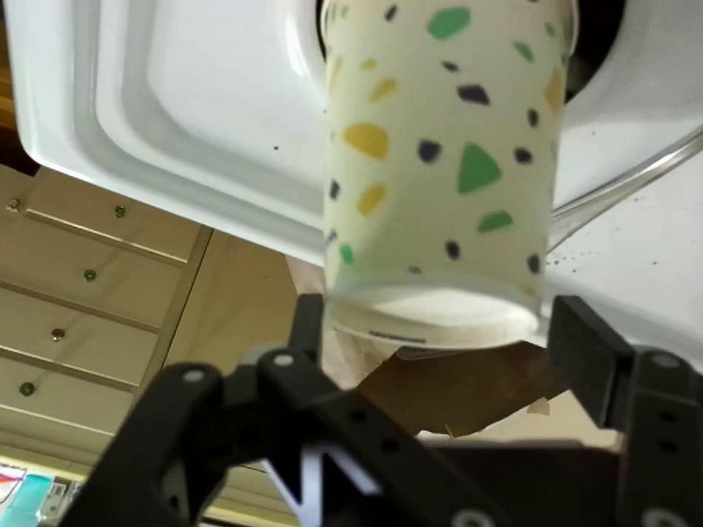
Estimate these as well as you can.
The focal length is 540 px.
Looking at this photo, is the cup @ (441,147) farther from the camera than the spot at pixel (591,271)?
No

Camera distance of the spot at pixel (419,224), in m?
0.128

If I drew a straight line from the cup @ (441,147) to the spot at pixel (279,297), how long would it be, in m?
1.668

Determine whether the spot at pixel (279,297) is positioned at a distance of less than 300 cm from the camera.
Yes

